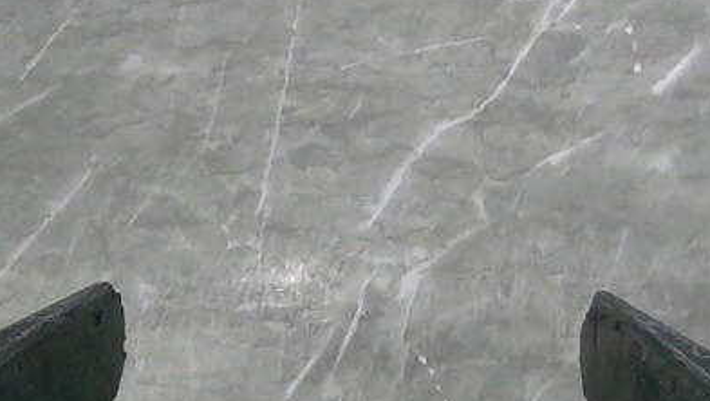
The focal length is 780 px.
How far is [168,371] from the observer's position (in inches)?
8.76

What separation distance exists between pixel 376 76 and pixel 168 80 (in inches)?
2.84

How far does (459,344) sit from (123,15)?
6.80 inches

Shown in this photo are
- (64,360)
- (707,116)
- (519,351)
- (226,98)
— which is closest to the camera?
(64,360)

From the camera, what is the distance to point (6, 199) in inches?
10.10

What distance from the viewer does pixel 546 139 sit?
244mm

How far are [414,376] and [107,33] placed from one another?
0.168 m

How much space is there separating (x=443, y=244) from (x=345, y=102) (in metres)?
0.061

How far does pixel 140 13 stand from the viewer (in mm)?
289

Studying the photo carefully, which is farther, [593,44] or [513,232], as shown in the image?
[593,44]

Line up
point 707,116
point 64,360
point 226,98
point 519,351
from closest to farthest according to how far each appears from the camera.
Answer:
point 64,360, point 519,351, point 707,116, point 226,98

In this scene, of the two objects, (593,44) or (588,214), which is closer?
(588,214)

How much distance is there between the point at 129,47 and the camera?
0.281 m

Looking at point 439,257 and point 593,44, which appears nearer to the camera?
point 439,257

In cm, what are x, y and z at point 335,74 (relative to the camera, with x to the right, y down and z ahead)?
(-0.6, -4.2, 26.5)

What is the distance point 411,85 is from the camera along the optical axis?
0.852ft

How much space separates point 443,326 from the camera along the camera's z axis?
21.9cm

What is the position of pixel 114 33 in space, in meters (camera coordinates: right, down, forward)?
(-0.086, -0.060, 0.285)

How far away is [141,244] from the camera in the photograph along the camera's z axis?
0.797 feet

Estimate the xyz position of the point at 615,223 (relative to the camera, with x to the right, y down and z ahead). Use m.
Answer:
(0.077, 0.007, 0.228)

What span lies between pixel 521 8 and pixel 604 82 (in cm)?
4.1

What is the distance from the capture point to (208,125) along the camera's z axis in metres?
0.261

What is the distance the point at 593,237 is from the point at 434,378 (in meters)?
0.063
